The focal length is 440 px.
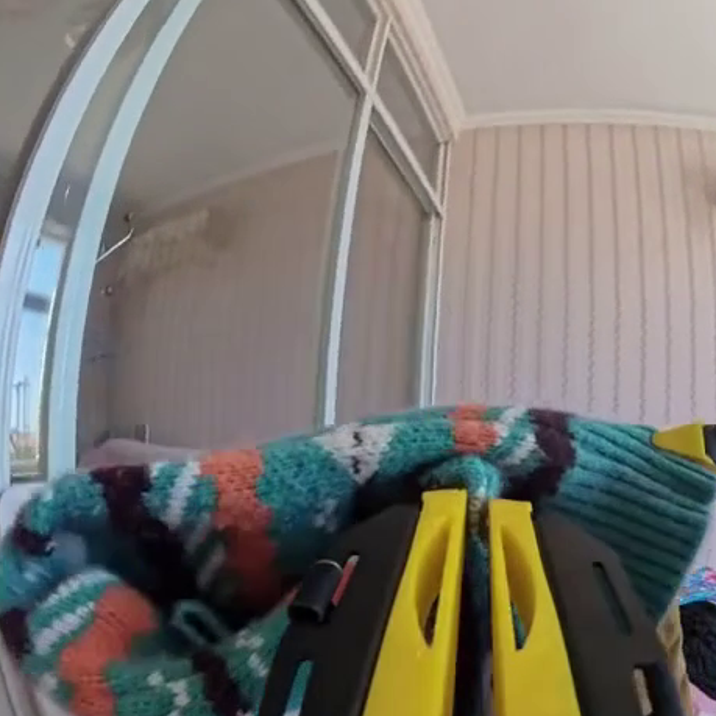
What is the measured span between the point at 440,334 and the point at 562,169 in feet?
4.424

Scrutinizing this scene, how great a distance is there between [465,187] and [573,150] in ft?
2.444

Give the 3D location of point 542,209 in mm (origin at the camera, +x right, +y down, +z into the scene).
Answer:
(1077, -985, 2609)

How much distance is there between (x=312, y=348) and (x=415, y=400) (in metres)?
1.051

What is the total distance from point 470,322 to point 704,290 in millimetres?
1435

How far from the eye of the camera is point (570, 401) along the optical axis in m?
2.275

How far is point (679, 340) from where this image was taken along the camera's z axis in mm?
2106

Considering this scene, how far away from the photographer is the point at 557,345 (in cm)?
241.3

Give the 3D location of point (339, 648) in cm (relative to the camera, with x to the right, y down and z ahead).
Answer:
(-0.6, 5.1, 6.9)

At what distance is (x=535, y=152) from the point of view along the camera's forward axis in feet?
8.860

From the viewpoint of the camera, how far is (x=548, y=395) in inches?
93.05

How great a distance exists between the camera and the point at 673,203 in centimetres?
224.7

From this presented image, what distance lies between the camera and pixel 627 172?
240.8 centimetres

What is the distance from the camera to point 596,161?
8.237ft

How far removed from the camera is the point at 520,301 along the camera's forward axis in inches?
100.74

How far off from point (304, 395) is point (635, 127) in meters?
2.722

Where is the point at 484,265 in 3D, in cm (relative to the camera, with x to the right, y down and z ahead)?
(74.7, -59.2, 269.4)

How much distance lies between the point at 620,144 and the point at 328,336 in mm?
2357
